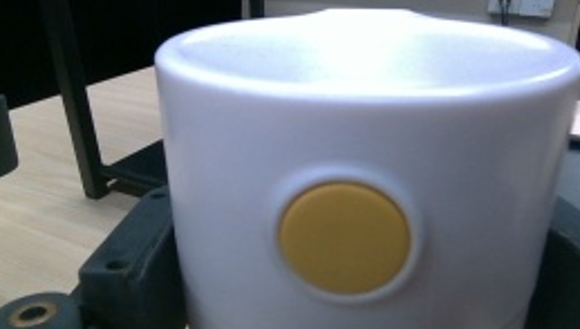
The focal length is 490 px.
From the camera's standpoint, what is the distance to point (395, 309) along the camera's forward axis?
56 mm

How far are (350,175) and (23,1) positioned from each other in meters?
1.437

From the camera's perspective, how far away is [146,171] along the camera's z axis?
33.4cm

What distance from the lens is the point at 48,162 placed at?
0.381 m

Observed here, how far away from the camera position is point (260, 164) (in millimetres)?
53

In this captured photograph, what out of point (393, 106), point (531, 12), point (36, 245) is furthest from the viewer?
point (531, 12)

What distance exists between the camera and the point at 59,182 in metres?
0.349

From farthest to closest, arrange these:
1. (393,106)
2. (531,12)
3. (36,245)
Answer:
(531,12), (36,245), (393,106)

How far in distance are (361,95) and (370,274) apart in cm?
2.0

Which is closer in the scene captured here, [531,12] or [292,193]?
[292,193]

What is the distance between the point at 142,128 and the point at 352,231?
0.446 meters

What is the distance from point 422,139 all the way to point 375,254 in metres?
0.014

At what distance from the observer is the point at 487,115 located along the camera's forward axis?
0.050 metres

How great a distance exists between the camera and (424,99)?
4.8 cm

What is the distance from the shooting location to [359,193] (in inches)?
2.00

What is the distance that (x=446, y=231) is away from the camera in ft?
0.174

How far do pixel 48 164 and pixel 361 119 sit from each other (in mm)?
379

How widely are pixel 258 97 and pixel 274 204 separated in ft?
0.039

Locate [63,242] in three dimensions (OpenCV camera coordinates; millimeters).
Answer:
(-129, 45, 279)

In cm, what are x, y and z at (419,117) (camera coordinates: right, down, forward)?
(1.3, -0.5, 4.8)

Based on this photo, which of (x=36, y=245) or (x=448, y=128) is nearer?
(x=448, y=128)

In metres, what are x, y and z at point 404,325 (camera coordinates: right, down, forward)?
(0.014, 0.019, 0.057)
